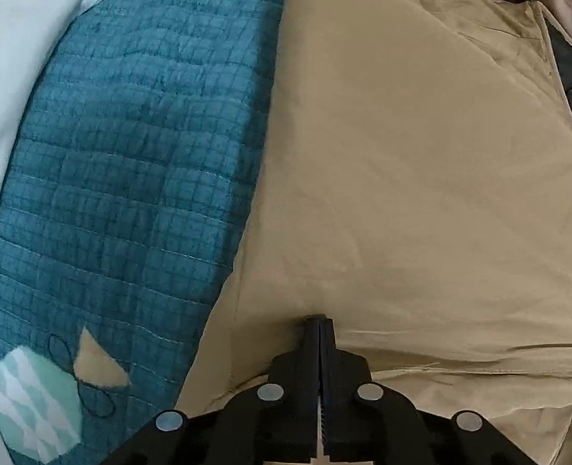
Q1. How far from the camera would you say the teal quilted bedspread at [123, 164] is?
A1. About 128 millimetres

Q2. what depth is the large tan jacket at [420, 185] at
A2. About 135 millimetres

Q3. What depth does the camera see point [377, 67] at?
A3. About 136 millimetres

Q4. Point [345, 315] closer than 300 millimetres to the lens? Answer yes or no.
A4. Yes

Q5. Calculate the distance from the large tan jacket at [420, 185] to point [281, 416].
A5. About 112 millimetres

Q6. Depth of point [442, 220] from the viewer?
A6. About 134 millimetres

